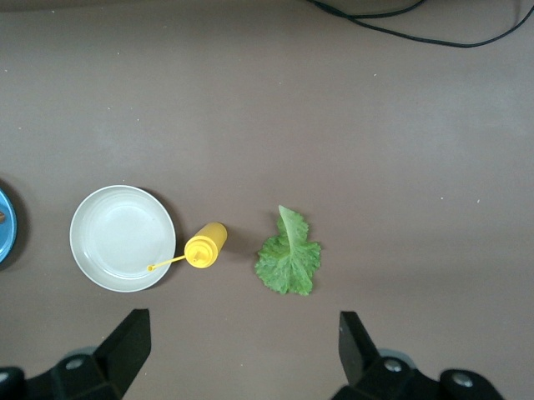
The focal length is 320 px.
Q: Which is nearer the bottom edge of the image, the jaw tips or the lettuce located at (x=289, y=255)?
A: The jaw tips.
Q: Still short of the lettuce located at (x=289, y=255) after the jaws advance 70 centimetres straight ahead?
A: No.
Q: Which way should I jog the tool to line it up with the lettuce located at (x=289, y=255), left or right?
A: Right.
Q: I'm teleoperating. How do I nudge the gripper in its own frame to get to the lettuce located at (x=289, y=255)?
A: Right 5.0 centimetres / down 8.4 centimetres / forward 40.5 centimetres.
